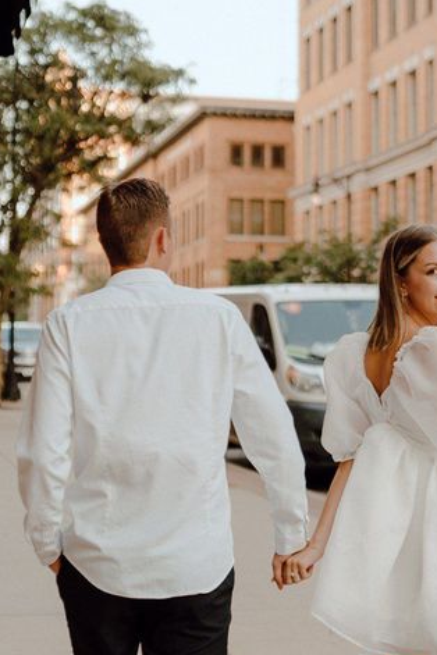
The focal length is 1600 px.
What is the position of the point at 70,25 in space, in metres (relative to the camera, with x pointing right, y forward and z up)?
(-2.96, 32.09, 6.04)

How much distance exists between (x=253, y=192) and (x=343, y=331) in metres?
61.1

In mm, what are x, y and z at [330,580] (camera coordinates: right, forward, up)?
(287, 4093, -648)

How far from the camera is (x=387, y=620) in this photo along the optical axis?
402 centimetres

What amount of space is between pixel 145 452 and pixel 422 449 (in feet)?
2.54

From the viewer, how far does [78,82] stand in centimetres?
3251

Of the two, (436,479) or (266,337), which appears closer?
(436,479)

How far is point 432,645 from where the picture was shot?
3923 millimetres

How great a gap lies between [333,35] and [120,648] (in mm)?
60060

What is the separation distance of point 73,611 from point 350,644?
4267 millimetres

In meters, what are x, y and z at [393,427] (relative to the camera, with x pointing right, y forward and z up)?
(0.45, 4.11, -0.26)

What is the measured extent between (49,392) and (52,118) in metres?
28.5

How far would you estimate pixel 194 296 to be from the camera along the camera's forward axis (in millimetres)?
3761

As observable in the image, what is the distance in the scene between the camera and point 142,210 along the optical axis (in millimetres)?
3875

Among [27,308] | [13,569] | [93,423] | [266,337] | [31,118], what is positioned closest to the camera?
[93,423]

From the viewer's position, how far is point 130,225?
152 inches

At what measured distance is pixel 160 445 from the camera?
12.2ft

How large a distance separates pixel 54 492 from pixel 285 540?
600 millimetres

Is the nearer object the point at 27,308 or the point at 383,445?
the point at 383,445

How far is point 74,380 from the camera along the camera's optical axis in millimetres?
3732

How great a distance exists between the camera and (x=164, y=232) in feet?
12.8

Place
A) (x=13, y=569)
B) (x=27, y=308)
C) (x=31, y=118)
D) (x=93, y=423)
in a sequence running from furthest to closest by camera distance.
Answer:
(x=27, y=308)
(x=31, y=118)
(x=13, y=569)
(x=93, y=423)

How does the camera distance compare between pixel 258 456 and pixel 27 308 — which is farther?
pixel 27 308
